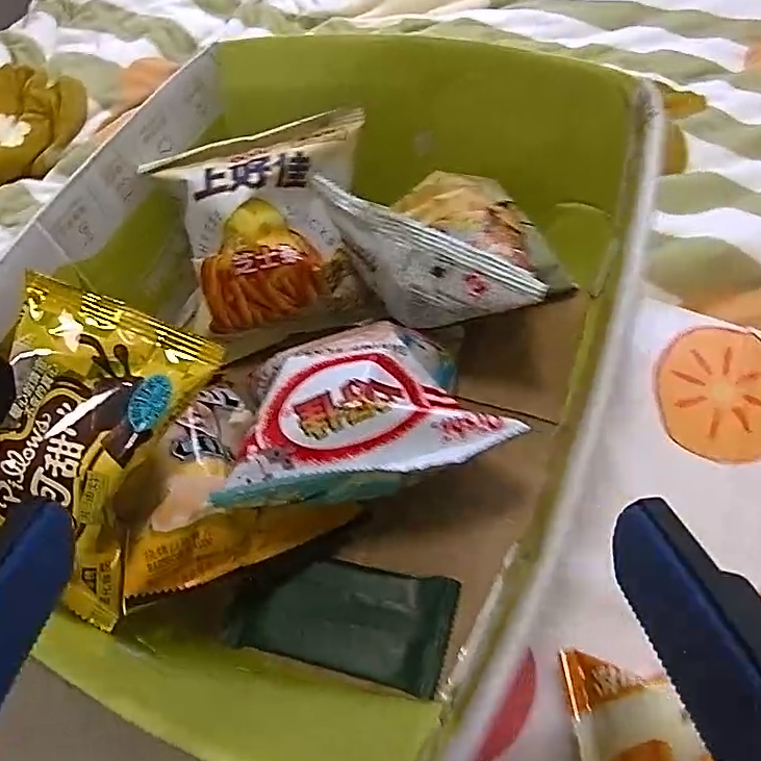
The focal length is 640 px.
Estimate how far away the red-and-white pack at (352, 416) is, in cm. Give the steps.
Physical size ≈ 6.5 cm
Opposite edges: (329, 337), (376, 497)
Size in pixels = √((376 − 329)² + (497 − 337)²) = 167 px
Depth = focal length × physical size / size in pixels = 640 × 6.5 / 167 = 24.9 cm
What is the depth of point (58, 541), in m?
0.101
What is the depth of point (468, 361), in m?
0.320
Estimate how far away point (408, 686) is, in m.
0.225
